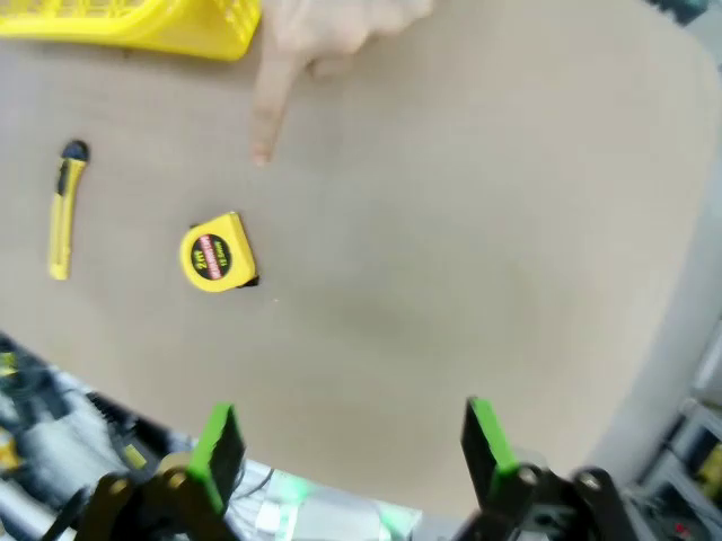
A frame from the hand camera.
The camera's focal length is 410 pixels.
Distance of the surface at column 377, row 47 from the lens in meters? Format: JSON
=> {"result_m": 0.302}
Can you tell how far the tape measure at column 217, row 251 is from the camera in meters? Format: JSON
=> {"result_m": 0.320}
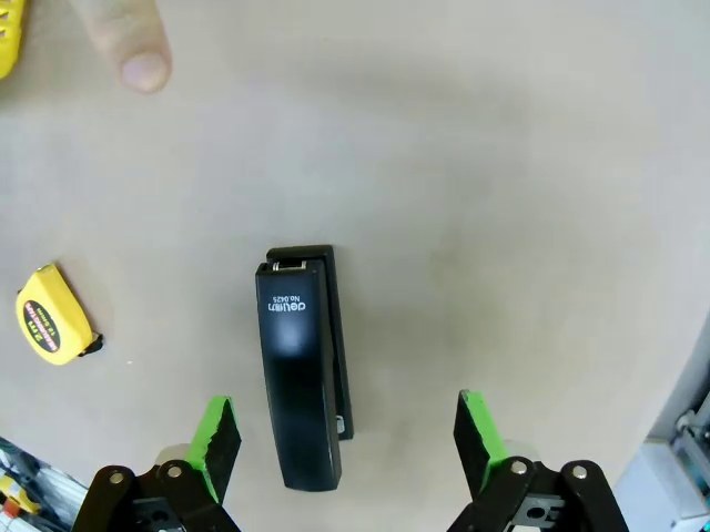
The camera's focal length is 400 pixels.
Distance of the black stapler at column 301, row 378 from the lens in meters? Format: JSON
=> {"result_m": 0.170}
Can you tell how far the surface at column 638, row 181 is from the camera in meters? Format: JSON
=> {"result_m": 0.170}
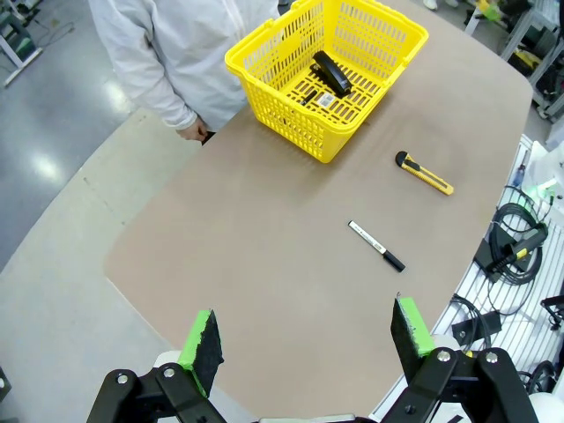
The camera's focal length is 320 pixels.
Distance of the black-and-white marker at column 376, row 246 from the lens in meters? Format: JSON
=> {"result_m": 0.581}
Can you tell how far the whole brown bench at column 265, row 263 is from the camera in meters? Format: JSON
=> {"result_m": 0.580}
